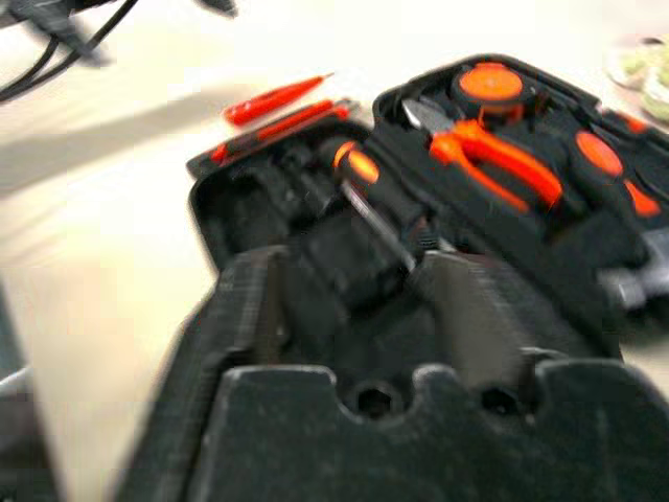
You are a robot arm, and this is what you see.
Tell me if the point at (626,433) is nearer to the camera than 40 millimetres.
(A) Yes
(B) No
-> B
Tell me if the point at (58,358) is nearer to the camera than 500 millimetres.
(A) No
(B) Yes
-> B
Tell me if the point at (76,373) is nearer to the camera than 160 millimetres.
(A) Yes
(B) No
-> B
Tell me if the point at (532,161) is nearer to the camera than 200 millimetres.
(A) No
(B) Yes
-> A
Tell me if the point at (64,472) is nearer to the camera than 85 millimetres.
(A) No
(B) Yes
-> A
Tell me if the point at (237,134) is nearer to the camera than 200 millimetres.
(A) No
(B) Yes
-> A
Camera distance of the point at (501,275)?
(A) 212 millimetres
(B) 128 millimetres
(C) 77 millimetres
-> C
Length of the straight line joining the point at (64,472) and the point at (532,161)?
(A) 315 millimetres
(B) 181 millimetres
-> A
